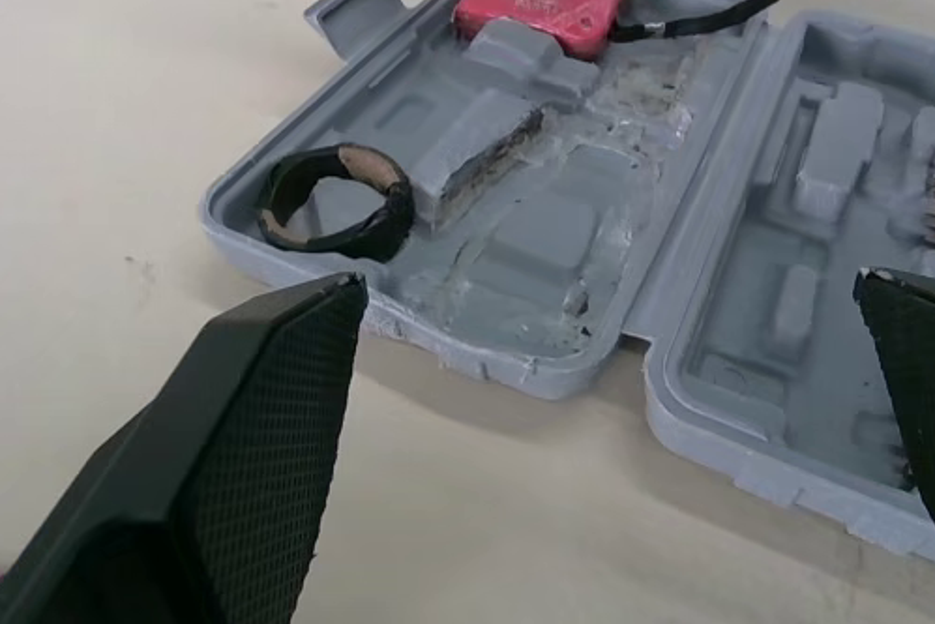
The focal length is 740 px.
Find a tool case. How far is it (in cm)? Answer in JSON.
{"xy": [684, 195], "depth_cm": 22.1}
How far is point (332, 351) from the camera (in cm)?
9.1
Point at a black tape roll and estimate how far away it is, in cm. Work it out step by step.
Pixel: (377, 238)
Opposite edges: (262, 190), (413, 208)
Apparent size = sqrt((413 - 262)**2 + (208 - 190)**2) = 152 px
Actual size ~ 4.4 cm
Depth = focal length * actual size / apparent size = 740 * 4.4 / 152 = 21.4 cm
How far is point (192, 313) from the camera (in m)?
0.208
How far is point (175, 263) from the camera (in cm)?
22.1
